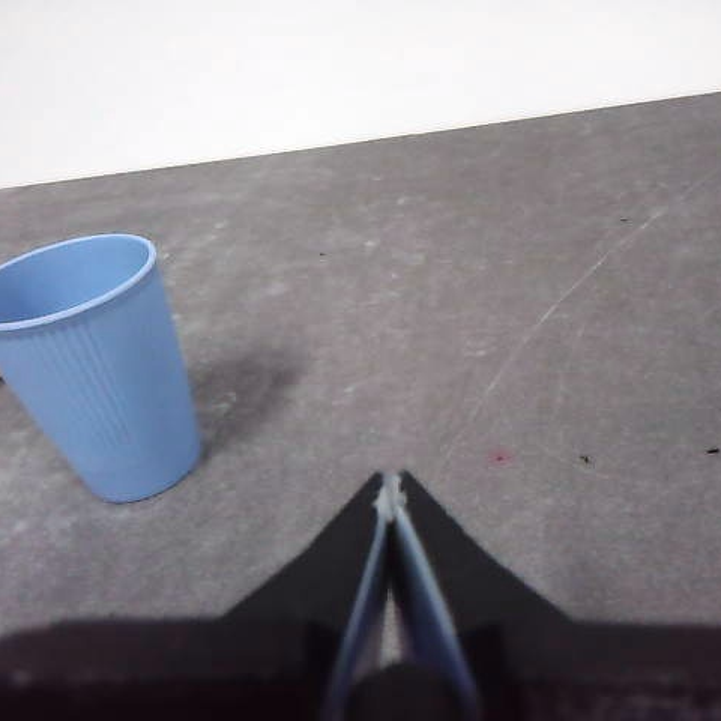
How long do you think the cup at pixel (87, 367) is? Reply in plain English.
About 119mm, I think.
